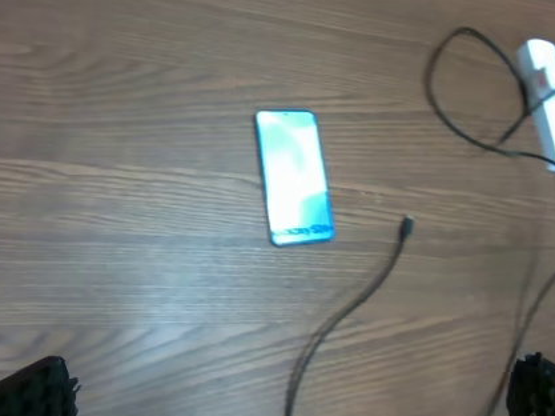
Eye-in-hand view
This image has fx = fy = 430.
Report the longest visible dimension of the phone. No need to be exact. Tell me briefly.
15 centimetres or so.
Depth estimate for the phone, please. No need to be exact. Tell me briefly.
It's about 50 centimetres away.
